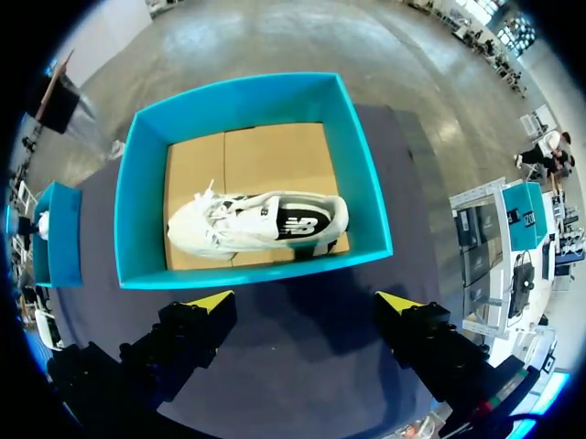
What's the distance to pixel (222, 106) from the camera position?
272 millimetres
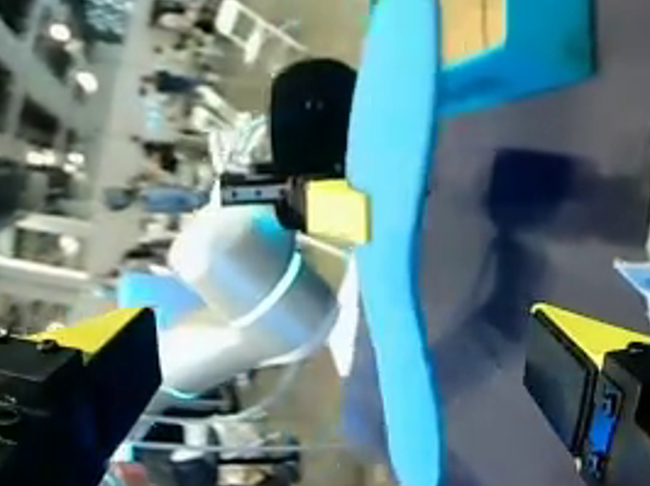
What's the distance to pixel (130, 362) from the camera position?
110 millimetres
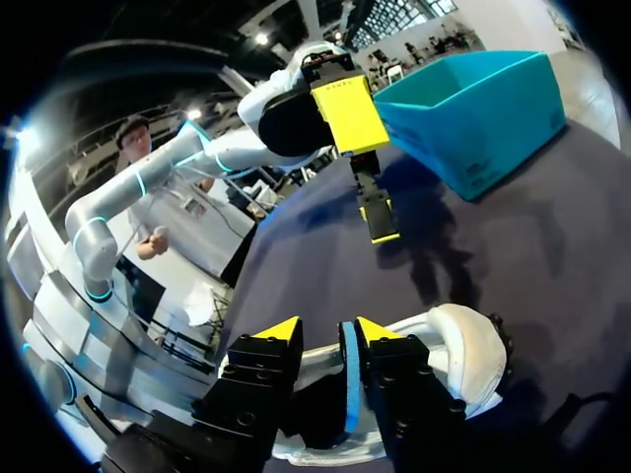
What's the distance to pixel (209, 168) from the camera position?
483 millimetres
